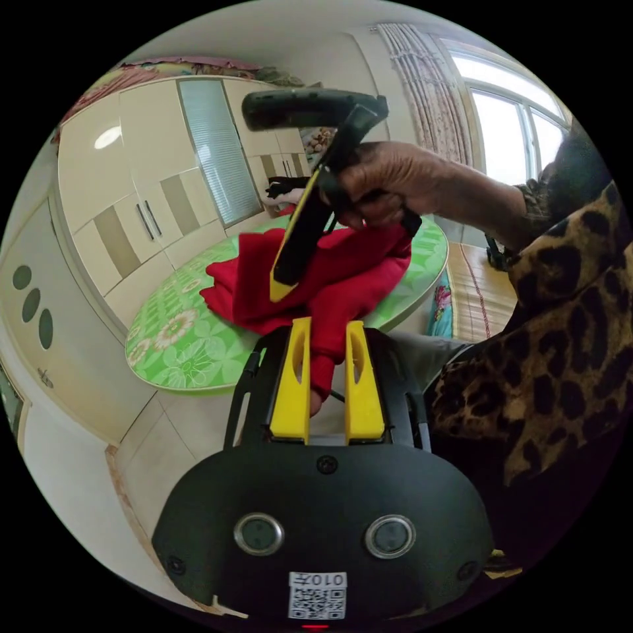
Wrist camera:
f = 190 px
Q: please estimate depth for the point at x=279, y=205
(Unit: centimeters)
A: Its depth is about 167.6 centimetres.
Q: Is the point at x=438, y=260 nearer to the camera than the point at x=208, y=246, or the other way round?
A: The point at x=438, y=260 is the nearer one.
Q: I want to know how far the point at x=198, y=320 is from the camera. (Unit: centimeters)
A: Roughly 38.4 centimetres.
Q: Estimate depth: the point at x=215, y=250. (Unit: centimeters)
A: 97.0 centimetres, roughly.
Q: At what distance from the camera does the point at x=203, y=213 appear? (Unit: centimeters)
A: It's about 123.3 centimetres away.
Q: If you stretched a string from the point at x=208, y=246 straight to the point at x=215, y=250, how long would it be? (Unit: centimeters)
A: 56.1 centimetres or so.
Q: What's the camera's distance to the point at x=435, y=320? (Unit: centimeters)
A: That's 84.4 centimetres.
